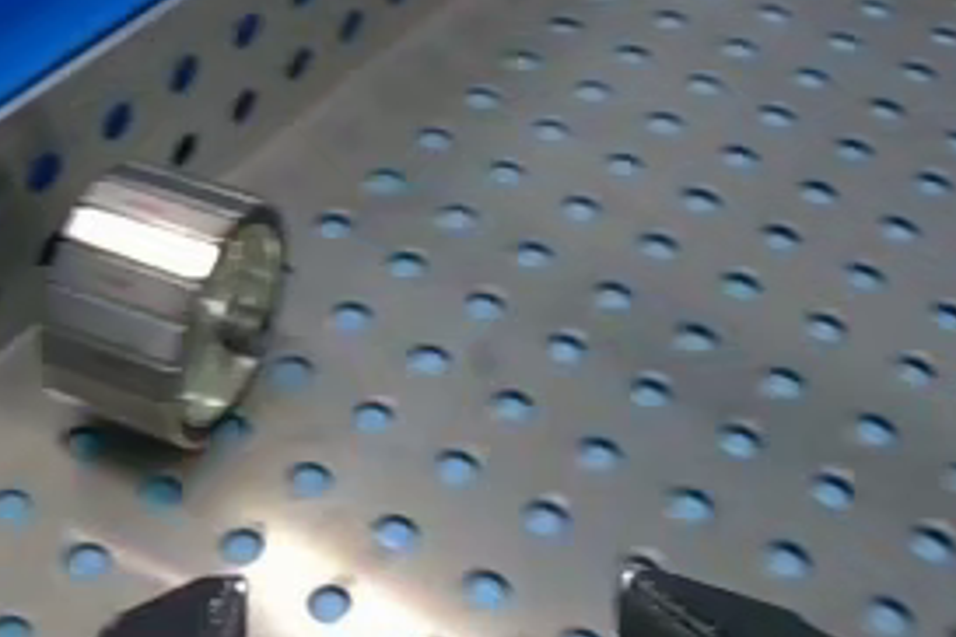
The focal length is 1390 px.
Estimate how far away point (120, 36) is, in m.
0.215
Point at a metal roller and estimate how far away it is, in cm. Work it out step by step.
Position in the image: (166, 278)
Endpoints: (119, 421), (200, 178)
Size in pixels = √((200 − 119)² + (421 − 178)²) = 256 px
Real size ≈ 3.8 cm
Distance = focal length × real size / size in pixels = 1390 × 3.8 / 256 = 20.6 cm
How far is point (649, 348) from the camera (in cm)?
23.2
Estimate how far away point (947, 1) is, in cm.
29.4
